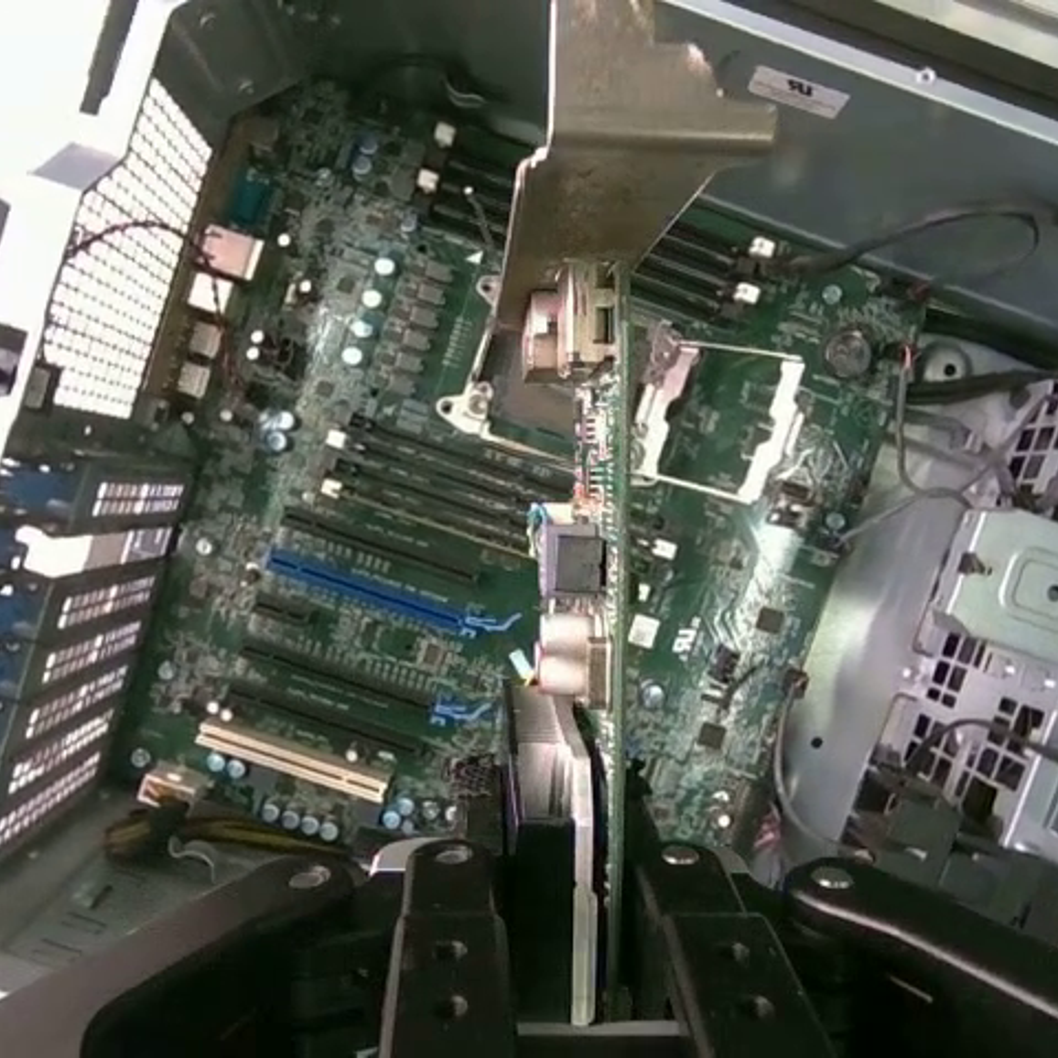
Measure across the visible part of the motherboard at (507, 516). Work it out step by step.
Physical size: about 30.3 cm
Edge pixels: (161, 410), (818, 612)
Size in pixels = sqrt((818 - 161)^2 + (612 - 410)^2) = 687 px
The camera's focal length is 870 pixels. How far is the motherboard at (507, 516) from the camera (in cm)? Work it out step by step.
Distance = focal length * physical size / size in pixels = 870 * 30.3 / 687 = 38.4 cm
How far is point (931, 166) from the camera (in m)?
0.289
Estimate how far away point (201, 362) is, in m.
0.368
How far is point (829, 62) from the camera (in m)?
0.237
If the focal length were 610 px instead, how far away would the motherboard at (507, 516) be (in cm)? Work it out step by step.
Distance = focal length * physical size / size in pixels = 610 * 30.3 / 687 = 26.9 cm
